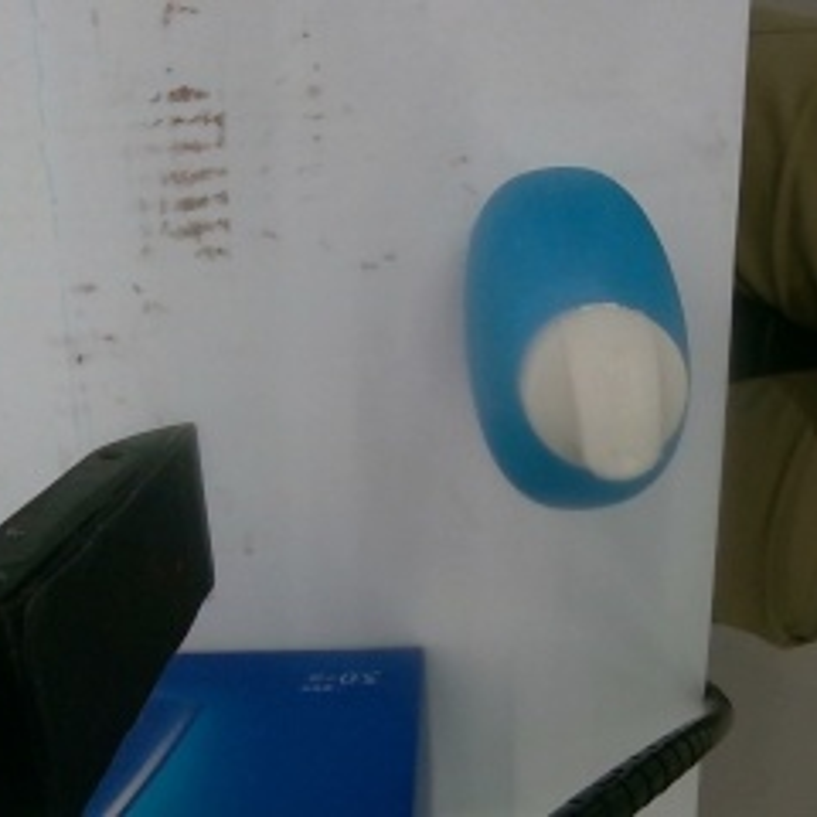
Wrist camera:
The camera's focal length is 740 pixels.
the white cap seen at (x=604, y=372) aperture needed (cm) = 3.2
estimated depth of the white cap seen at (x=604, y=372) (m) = 0.142
